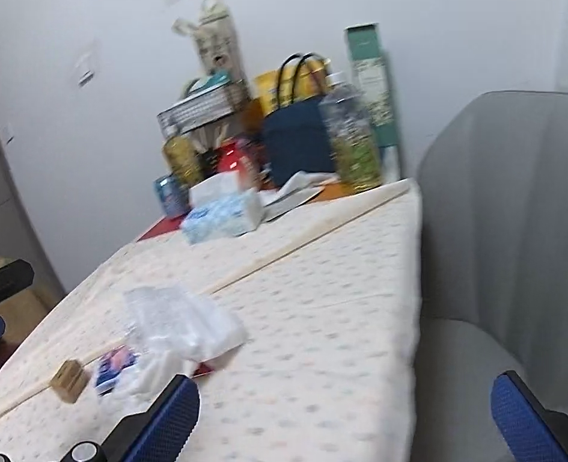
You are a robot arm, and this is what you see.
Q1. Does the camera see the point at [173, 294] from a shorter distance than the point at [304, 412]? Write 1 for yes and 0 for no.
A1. 0

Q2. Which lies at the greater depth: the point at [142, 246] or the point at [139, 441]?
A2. the point at [142, 246]

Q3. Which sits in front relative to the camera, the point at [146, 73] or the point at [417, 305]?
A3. the point at [417, 305]

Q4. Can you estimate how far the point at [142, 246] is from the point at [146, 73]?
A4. 72.5 centimeters

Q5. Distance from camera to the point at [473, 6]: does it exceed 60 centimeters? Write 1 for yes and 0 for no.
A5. 1

